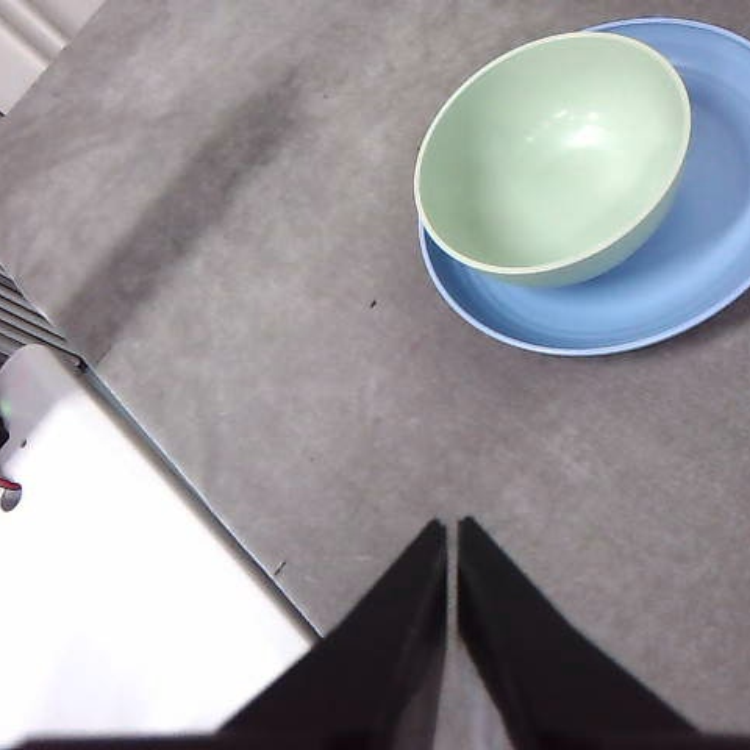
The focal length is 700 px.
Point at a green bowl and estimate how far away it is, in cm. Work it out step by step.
Pixel: (549, 167)
Edge pixels: (512, 280), (590, 33)
Size in pixels = √((590 − 512)² + (280 − 33)²) = 259 px
Physical size ≈ 13.4 cm
Distance from the camera = focal length × physical size / size in pixels = 700 × 13.4 / 259 = 36.2 cm
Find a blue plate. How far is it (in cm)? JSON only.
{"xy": [736, 211], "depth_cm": 35.2}
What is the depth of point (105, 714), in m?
0.39
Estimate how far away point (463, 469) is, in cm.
36.1
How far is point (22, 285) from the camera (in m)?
0.56
